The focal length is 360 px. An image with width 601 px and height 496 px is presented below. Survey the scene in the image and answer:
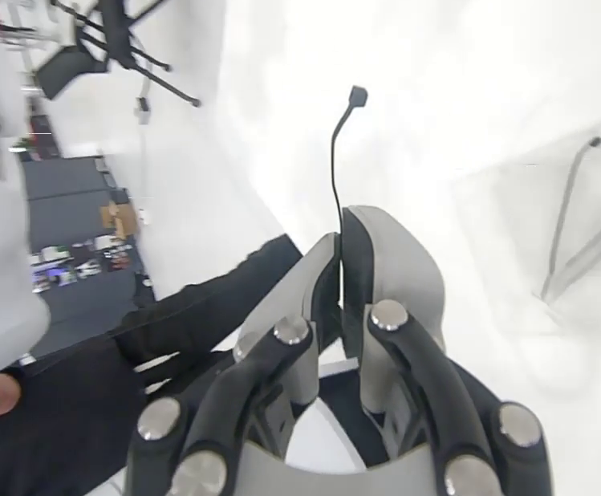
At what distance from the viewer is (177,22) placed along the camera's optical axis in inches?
84.47

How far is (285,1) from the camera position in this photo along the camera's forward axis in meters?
0.32

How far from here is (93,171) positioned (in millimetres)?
4598

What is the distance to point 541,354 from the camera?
0.21m

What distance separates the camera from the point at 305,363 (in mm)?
87

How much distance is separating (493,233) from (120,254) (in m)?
4.91

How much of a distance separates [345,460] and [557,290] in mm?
281

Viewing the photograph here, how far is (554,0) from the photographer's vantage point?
0.514ft

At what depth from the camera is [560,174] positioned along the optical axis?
0.17 m

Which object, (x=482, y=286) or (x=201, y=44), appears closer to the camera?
(x=482, y=286)

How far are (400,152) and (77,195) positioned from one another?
5.02m

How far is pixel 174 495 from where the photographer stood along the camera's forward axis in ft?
0.20

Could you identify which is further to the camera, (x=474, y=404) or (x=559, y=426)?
(x=559, y=426)

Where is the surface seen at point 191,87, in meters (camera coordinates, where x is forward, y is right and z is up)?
(2.245, -0.658, 1.000)

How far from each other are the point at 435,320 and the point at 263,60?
36.3 cm

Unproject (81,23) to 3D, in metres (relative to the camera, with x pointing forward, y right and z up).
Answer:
(2.066, -1.195, 1.252)

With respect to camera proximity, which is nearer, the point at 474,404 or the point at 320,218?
the point at 474,404

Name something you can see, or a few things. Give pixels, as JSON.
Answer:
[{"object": "zip tie", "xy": [358, 96]}]
